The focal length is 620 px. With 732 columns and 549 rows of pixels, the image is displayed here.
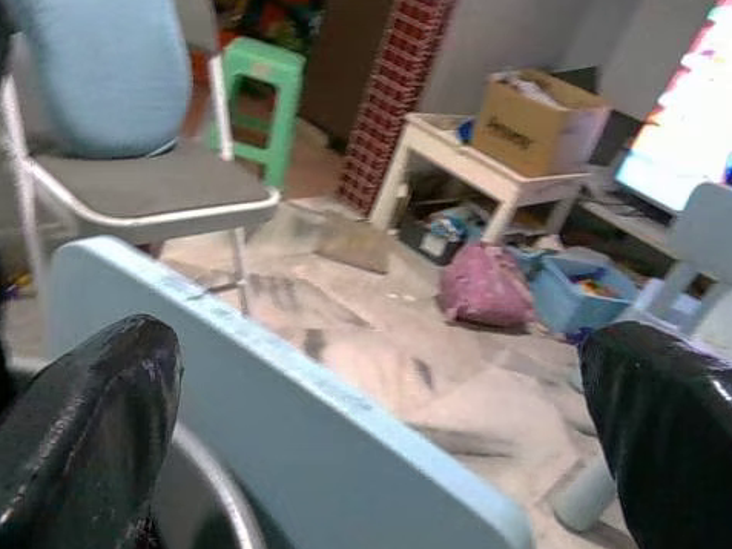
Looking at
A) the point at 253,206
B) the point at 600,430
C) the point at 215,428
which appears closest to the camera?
the point at 600,430

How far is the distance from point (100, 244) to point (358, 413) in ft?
0.76

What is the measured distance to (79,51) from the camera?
0.98 metres

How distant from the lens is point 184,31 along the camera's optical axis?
46.01 inches

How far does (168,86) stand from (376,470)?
965mm

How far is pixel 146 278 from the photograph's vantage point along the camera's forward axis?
0.41m

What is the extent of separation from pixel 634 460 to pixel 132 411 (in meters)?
0.07

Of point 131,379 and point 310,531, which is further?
point 310,531

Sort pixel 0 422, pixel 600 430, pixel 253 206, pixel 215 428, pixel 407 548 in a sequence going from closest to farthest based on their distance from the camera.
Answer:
pixel 0 422
pixel 600 430
pixel 407 548
pixel 215 428
pixel 253 206

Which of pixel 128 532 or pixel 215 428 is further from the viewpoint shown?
pixel 215 428

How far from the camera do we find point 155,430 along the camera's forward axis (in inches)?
3.51

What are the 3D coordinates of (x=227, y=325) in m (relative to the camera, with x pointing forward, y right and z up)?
(0.391, -0.089, -0.033)

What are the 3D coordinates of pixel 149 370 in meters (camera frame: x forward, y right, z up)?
(0.086, -0.031, -0.014)

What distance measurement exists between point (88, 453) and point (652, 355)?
7.2 centimetres

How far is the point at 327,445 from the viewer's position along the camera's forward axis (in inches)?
14.24

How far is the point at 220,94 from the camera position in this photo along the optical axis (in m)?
1.24

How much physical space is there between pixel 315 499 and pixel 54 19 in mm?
908

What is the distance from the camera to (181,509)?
1.222ft

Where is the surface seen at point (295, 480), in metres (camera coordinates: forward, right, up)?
(0.376, -0.044, -0.128)

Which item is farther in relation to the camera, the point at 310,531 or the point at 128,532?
the point at 310,531

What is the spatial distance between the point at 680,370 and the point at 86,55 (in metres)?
1.10

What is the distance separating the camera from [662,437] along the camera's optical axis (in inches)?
3.22

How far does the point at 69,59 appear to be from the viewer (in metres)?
0.98
